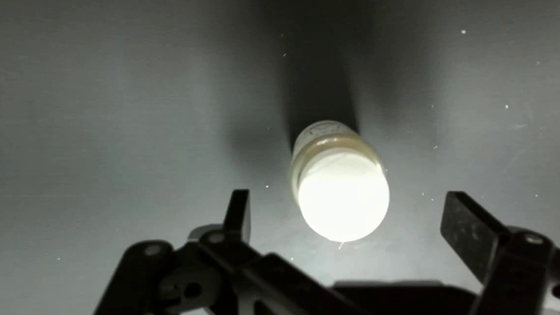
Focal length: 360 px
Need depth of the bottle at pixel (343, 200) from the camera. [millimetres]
~185 millimetres
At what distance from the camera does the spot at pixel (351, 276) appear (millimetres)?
~281 millimetres
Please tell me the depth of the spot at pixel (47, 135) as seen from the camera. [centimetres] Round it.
~27 centimetres
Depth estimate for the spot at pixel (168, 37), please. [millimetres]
~253 millimetres
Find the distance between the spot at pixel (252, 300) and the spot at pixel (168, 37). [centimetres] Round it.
~21 centimetres
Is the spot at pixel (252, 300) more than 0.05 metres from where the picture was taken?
yes
